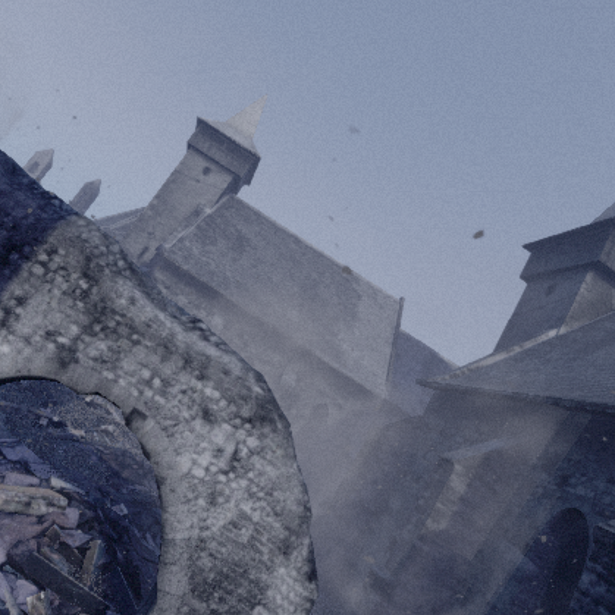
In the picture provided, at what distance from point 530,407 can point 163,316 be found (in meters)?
10.3

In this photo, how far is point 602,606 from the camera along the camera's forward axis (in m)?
7.20

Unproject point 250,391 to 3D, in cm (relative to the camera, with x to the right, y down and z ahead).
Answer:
(-60, 80, 470)

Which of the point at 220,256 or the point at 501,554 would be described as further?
the point at 220,256

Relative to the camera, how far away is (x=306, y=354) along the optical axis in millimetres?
23908

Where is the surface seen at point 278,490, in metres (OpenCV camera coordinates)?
(-0.31, 1.67, 4.56)

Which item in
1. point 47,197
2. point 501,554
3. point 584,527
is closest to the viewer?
point 47,197

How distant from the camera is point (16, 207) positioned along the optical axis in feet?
14.8

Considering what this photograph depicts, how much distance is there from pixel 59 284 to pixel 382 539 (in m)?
12.8

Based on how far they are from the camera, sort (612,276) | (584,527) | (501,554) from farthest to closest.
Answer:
1. (612,276)
2. (501,554)
3. (584,527)

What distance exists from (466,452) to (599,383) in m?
3.23

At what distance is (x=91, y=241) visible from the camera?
4.69 metres

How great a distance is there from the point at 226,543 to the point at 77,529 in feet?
15.9

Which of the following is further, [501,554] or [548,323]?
[548,323]

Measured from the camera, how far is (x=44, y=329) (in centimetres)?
440

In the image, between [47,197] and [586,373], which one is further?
[586,373]

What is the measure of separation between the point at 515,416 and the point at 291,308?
1381 cm

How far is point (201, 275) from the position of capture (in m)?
22.5

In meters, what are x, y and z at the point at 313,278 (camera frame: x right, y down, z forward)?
(0.15, -1.80, 27.18)

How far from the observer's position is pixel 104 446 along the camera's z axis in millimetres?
12538

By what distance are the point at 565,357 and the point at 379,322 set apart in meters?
13.8

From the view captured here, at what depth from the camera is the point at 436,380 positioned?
15714mm

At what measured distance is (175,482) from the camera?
173 inches
